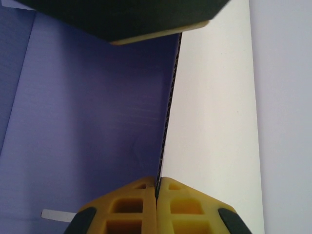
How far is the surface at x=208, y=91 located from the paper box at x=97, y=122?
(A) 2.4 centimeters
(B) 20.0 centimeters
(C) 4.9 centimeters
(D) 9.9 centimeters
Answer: (B) 20.0 centimeters
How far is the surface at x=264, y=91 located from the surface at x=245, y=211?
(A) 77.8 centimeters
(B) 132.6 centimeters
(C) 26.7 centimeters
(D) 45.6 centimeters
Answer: (C) 26.7 centimeters
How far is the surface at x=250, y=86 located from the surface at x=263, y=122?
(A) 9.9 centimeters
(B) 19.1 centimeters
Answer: (A) 9.9 centimeters
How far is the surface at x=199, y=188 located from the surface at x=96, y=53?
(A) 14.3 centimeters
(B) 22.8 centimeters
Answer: (B) 22.8 centimeters
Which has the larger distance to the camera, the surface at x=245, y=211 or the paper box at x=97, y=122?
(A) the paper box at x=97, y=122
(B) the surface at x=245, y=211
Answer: (B) the surface at x=245, y=211
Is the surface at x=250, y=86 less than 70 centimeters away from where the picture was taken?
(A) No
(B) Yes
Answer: (B) Yes
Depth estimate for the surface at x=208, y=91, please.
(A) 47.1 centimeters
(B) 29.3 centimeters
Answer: (B) 29.3 centimeters
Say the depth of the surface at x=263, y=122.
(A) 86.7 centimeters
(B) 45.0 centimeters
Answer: (B) 45.0 centimeters
